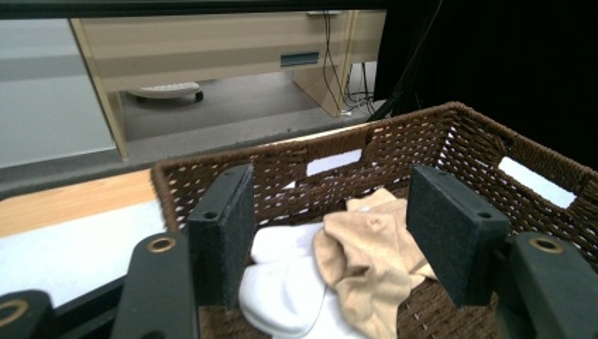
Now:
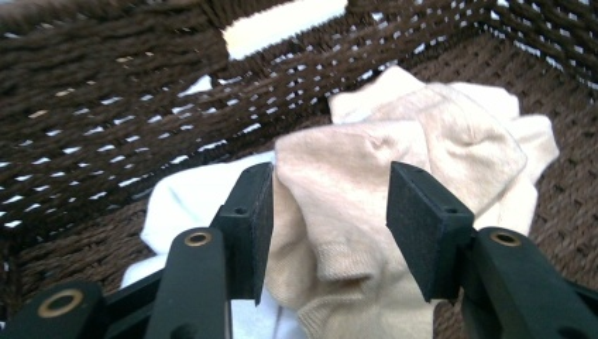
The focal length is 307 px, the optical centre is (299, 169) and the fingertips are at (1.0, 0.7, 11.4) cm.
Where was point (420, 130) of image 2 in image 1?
[393, 219]
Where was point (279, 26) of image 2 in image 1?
[330, 164]
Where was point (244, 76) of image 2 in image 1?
[310, 184]
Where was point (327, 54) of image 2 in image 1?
[349, 178]
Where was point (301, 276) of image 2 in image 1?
[337, 271]
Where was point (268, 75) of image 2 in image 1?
[320, 185]
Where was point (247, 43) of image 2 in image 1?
[315, 169]
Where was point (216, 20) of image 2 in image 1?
[307, 159]
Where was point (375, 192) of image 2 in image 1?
[370, 245]
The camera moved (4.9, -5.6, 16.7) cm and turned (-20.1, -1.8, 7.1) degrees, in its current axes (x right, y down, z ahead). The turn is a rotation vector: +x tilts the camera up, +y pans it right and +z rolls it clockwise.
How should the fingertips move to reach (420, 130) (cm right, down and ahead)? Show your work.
Match in image 1: (393, 219)
Lens distortion: small
Corrected for the turn = (393, 219) rotated by (20.1, 1.8, -7.1) degrees = (404, 97)
Disparity in y = 97 - 130 = -33 px
Pixels from centre = 97 - 169 = -72 px
Depth = (focal length * move down - pixels from centre * move ahead) / disparity = (307 * (-5.6) - (-72) * 16.7) / (-33) = (-1719.2 - (-1202.4)) / (-33) = -516.8 / (-33) = 15.7 cm
Right of the camera = (x - centre x) * depth / focal length = (420 - 299) * 15.7 / 307 = 6.2 cm
Down from the camera = (y - centre y) * depth / focal length = (130 - 169) * 15.7 / 307 = -2.0 cm
Offset = (right, down, depth) - fingertips = (6.2, -2.0, 15.7) - (1.0, 0.7, 11.4) = (5.2, -2.7, 4.3) cm
If I closed now, would that point be between the fingertips? no
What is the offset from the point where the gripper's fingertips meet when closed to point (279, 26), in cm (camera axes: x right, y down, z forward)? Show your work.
Match in image 1: (330, 164)
Lens distortion: small
Corrected for the turn = (330, 164) rotated by (20.1, 1.8, -7.1) degrees = (335, 46)
Disparity in x = 335 - 279 = 56 px
Pixels from centre = 335 - 299 = 36 px
Depth = (focal length * move right - pixels from centre * move ahead) / disparity = (307 * 4.9 - 36 * 16.7) / 56 = (1504.3 - 601.2) / 56 = 903.1 / 56 = 16.1 cm
Right of the camera = (x - centre x) * depth / focal length = (279 - 299) * 16.1 / 307 = -1.0 cm
Down from the camera = (y - centre y) * depth / focal length = (26 - 169) * 16.1 / 307 = -7.5 cm
Offset = (right, down, depth) - fingertips = (-1.0, -7.5, 16.1) - (1.0, 0.7, 11.4) = (-2.0, -8.2, 4.7) cm
If I closed now, would that point be between the fingertips? no
